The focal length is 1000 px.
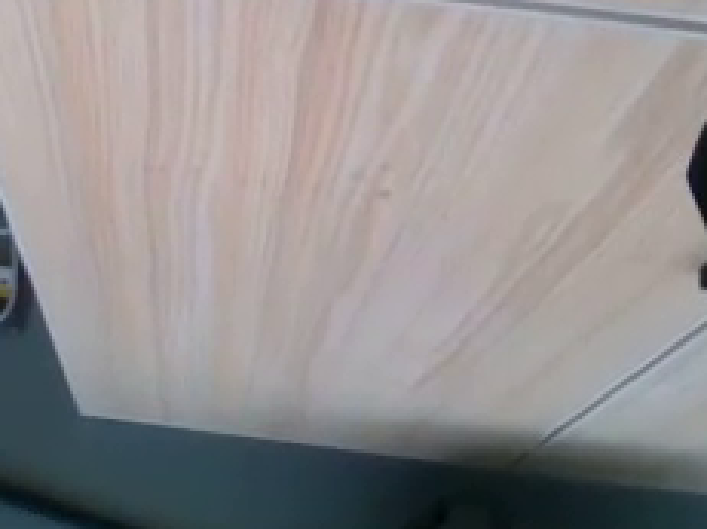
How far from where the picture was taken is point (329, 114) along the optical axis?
45.8cm

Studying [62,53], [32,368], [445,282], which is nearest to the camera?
[62,53]

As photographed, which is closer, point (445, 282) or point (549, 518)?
point (445, 282)

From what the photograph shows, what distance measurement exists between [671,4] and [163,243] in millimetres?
321

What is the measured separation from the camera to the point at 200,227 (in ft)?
1.872

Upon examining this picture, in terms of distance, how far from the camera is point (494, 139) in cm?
47.3

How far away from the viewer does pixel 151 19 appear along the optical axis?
0.396 metres

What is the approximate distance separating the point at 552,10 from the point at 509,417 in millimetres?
535

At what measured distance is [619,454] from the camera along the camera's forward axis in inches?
37.54

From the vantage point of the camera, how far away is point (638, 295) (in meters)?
0.627

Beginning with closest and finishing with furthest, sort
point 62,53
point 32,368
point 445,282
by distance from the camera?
point 62,53 < point 445,282 < point 32,368

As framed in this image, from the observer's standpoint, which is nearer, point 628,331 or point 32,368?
point 628,331

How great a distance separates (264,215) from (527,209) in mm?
139

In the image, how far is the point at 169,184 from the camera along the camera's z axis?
525mm

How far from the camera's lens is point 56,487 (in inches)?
37.86

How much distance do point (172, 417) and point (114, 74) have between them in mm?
552

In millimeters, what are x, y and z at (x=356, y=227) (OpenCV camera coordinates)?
(0, -21, 562)

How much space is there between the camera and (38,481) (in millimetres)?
961

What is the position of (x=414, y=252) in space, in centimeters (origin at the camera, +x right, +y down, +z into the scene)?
(3.3, -0.8, 58.5)

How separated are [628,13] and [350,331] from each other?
0.368 m

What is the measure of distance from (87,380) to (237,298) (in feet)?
0.829

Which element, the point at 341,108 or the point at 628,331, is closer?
the point at 341,108

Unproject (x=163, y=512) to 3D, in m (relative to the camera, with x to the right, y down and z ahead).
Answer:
(-0.185, 0.237, 0.973)
